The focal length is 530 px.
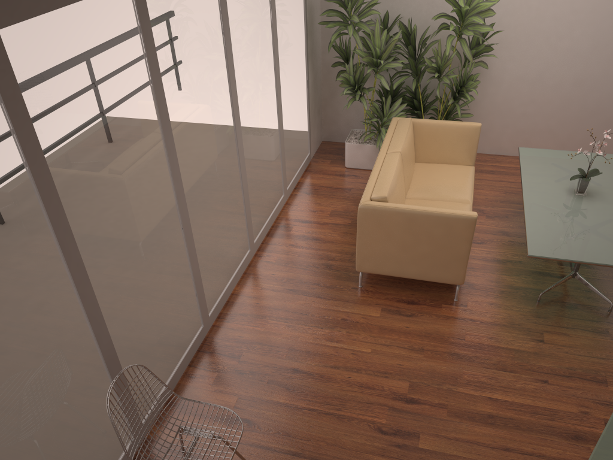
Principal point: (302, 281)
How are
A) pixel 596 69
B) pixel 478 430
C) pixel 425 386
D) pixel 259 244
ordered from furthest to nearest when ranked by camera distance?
pixel 596 69 → pixel 259 244 → pixel 425 386 → pixel 478 430

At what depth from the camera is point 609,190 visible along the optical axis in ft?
14.6

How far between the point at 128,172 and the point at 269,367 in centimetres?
170

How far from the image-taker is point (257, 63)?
14.1 ft

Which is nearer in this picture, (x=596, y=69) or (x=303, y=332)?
(x=303, y=332)

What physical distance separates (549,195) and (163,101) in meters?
3.20

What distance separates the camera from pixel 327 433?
10.9 feet

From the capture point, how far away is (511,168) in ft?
19.8

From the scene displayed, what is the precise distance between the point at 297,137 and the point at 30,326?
403 centimetres

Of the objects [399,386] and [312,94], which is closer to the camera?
[399,386]

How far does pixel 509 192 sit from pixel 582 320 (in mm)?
1996

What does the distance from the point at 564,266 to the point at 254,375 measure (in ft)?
9.34

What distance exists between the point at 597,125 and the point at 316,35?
10.7ft

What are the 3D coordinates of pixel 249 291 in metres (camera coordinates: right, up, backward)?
(-0.44, -0.09, -4.46)

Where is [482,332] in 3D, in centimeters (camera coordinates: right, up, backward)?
(136, -38, -398)

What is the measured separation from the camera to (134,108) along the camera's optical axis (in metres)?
2.74

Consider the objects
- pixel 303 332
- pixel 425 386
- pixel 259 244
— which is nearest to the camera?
pixel 425 386

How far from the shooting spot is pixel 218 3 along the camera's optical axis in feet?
11.4

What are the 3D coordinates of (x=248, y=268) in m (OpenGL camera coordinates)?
(-0.49, 0.12, -4.72)

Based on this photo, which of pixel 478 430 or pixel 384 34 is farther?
pixel 384 34

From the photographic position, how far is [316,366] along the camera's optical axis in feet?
12.4

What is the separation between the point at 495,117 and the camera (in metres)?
6.06

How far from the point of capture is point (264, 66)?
444cm
